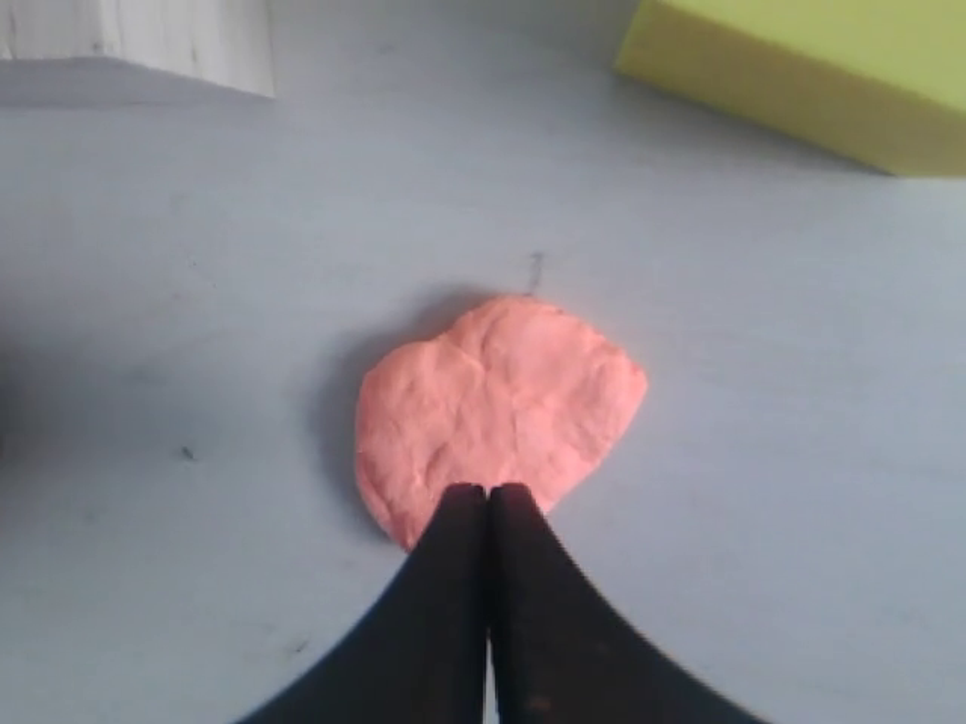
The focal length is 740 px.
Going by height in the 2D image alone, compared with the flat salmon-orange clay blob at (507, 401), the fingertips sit lower.
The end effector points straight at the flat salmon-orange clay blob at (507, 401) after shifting 4 mm to the right and 8 mm up.
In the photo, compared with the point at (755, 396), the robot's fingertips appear lower.
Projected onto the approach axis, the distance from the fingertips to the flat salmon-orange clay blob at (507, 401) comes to 34 mm.
